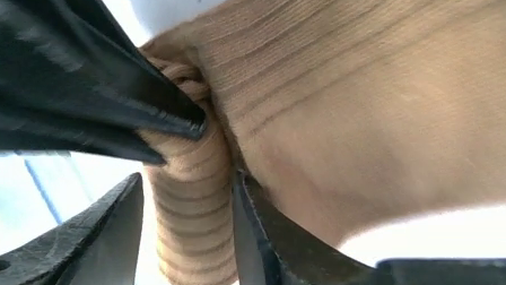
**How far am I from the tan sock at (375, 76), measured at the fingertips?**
6.9 centimetres

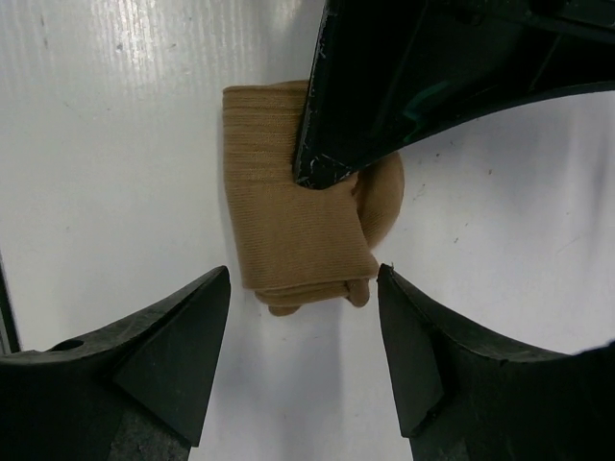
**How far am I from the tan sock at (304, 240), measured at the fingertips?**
1.4 centimetres

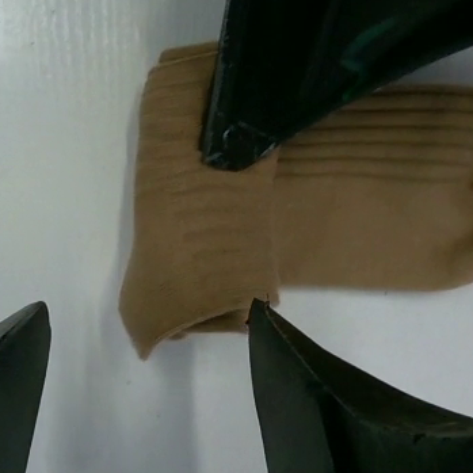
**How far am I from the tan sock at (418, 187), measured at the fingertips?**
11.8 centimetres

